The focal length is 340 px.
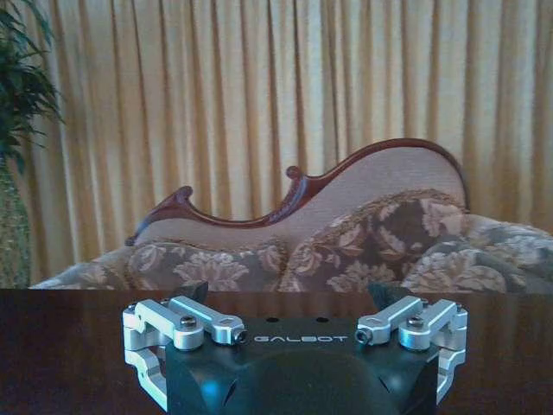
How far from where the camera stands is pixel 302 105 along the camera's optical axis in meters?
2.060

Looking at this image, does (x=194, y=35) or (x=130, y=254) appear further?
(x=194, y=35)

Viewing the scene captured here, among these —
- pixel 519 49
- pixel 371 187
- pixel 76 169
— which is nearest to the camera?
pixel 371 187

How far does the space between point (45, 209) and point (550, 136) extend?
3300 millimetres

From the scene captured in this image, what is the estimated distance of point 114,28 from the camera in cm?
216.3

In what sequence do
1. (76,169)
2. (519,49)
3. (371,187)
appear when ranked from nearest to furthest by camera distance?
(371,187), (519,49), (76,169)

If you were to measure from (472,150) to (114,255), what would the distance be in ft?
6.816

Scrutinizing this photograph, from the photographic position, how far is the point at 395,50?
6.548 feet

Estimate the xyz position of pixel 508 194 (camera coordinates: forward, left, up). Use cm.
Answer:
(200.3, -141.5, 9.3)

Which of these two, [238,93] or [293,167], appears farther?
[238,93]

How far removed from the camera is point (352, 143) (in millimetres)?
2103

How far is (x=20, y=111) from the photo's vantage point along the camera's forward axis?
5.834 ft

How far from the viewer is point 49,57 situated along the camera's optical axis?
2.191 m

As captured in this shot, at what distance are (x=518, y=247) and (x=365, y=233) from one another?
50.2 cm

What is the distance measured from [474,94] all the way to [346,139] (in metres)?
0.784

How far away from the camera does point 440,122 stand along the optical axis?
2.020m

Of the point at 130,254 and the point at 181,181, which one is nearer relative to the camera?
the point at 130,254

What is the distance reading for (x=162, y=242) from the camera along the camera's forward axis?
1524 mm

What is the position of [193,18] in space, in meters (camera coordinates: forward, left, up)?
(2.096, 0.492, 1.197)

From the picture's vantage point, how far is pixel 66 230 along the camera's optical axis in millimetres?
2381

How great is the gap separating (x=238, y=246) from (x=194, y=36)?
140.6 centimetres

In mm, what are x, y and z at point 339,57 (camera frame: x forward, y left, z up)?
(2024, -401, 918)

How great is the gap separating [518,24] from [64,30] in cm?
277.4
